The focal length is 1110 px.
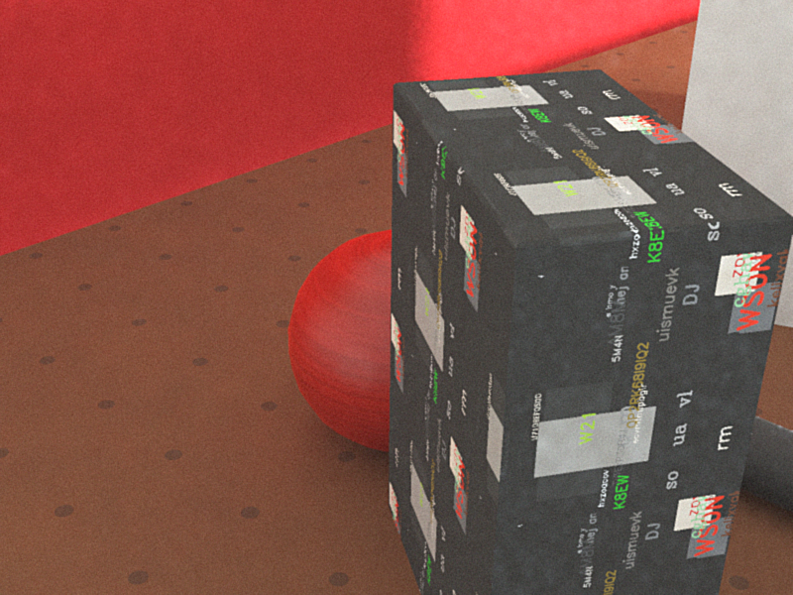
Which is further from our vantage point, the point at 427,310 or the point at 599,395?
the point at 427,310

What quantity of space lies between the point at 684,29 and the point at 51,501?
685 mm

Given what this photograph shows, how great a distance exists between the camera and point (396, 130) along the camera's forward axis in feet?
0.99

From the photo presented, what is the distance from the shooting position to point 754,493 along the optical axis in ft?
1.22

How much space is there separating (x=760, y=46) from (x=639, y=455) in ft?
0.79

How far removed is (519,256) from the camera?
0.708 feet

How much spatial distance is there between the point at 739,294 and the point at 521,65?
2.161 ft

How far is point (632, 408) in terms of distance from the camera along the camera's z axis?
0.792 feet

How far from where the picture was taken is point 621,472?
0.819ft

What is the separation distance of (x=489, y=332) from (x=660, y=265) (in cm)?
3.9

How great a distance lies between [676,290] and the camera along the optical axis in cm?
22.9

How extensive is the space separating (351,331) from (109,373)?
0.430 feet

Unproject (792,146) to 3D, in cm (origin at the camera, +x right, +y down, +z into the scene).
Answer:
(15.8, -6.0, 44.4)

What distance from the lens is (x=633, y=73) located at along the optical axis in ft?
2.58

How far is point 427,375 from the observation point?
297mm

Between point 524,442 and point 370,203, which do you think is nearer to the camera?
point 524,442

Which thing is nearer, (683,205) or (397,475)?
(683,205)

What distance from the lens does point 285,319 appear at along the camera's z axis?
0.48 m

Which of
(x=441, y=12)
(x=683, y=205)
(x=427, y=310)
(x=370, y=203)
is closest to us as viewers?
(x=683, y=205)

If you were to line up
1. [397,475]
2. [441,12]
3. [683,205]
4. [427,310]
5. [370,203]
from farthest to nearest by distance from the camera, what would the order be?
[441,12]
[370,203]
[397,475]
[427,310]
[683,205]

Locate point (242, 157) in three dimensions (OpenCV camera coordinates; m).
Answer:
(-0.097, -0.088, 0.695)

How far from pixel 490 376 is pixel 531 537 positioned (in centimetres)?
4.1

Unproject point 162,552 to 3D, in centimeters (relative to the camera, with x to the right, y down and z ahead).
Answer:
(-7.4, 8.1, 35.1)
